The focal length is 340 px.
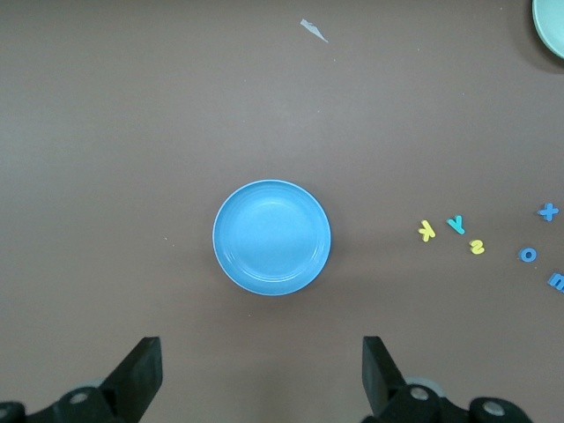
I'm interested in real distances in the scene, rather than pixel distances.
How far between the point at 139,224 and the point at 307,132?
33.4cm

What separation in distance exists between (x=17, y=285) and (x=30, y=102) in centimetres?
33.3

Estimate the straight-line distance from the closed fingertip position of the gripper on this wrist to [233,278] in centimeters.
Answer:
42.7

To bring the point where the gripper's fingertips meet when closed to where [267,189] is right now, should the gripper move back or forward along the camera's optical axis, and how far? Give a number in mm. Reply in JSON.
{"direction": "forward", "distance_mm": 411}

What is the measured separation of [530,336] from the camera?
598 millimetres

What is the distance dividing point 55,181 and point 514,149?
2.577ft

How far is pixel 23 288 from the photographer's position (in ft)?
2.06

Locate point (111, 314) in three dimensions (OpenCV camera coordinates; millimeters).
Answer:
(-320, 183, 626)

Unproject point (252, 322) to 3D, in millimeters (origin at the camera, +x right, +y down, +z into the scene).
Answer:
(-58, 195, 617)

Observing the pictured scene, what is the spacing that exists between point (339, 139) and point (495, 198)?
281mm

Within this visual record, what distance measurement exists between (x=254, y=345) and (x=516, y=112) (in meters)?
0.60

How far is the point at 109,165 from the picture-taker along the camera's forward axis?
590mm

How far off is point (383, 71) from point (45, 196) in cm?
62.2

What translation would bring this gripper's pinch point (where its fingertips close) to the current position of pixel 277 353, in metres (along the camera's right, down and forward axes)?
(-0.004, 0.191, 0.458)

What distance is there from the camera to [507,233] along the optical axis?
1.893 feet

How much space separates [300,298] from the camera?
607 mm

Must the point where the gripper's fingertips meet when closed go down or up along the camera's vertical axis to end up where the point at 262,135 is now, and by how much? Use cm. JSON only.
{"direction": "up", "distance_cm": 19.7}

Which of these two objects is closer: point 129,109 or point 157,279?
point 129,109

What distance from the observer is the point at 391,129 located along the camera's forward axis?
0.56 meters

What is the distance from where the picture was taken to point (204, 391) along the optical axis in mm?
638

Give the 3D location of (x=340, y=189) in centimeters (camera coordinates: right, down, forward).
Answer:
(9.5, -4.3, 58.0)

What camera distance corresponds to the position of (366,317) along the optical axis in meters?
0.61

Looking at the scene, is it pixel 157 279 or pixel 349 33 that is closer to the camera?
pixel 349 33

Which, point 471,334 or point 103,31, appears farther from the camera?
point 471,334

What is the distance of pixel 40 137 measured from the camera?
58.9cm
